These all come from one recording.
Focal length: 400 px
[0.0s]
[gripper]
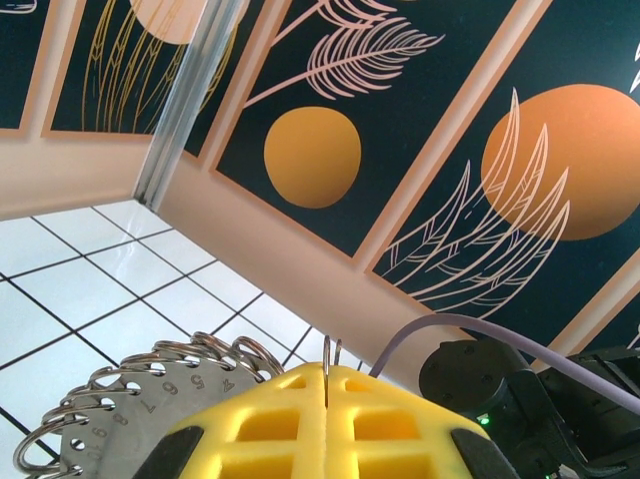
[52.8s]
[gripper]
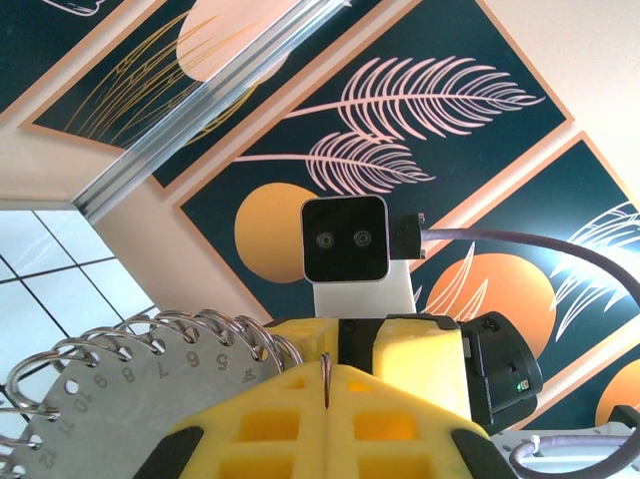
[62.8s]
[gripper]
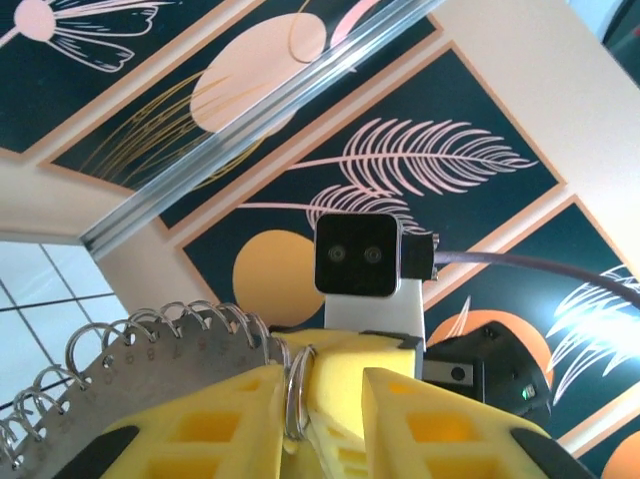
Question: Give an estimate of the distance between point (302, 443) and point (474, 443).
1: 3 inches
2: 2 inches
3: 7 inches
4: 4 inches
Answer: 1: 3 inches

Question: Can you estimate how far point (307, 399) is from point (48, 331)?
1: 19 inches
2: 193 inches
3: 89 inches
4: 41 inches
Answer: 1: 19 inches

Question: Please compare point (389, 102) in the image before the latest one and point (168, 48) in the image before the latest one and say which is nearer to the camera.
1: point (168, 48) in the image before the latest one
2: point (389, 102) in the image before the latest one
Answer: 1: point (168, 48) in the image before the latest one

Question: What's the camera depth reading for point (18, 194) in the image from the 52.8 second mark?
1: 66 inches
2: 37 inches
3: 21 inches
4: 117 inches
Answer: 3: 21 inches

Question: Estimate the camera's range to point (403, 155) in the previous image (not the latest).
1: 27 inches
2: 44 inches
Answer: 1: 27 inches

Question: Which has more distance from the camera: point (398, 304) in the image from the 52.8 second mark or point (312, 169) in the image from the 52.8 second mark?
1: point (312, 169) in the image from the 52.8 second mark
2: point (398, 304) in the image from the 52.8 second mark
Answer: 1: point (312, 169) in the image from the 52.8 second mark

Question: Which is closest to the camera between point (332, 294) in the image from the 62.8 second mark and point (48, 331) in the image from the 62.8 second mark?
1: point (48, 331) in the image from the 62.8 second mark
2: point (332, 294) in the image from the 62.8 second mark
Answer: 2: point (332, 294) in the image from the 62.8 second mark

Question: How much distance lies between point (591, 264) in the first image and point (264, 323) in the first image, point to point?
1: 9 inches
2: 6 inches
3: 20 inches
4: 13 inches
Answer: 3: 20 inches

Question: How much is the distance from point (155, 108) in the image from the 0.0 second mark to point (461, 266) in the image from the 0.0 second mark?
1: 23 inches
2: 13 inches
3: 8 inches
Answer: 1: 23 inches

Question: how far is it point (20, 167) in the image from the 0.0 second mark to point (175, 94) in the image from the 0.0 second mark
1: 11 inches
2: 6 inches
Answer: 1: 11 inches

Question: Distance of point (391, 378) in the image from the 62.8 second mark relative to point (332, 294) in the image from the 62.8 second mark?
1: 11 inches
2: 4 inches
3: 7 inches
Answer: 2: 4 inches

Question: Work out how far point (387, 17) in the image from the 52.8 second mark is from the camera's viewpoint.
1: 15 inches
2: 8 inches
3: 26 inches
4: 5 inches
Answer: 3: 26 inches

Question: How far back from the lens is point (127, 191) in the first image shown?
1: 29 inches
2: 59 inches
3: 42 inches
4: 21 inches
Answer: 1: 29 inches

